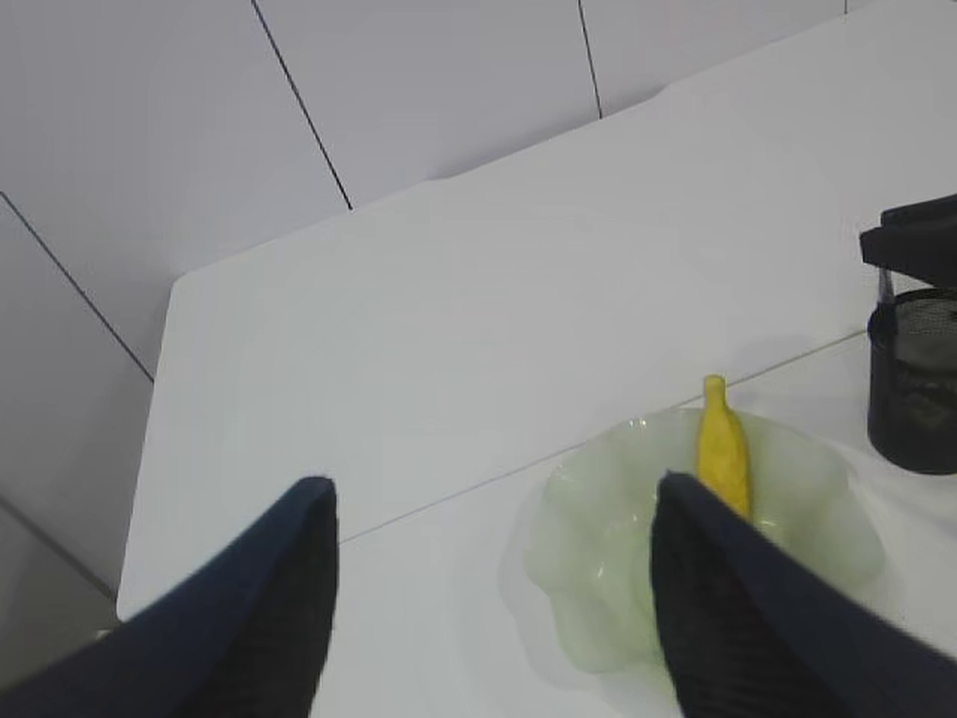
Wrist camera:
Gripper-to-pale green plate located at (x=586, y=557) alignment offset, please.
2.8 inches right and 10.4 inches down, roughly.

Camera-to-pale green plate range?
The camera is 20.7 inches from the pale green plate.

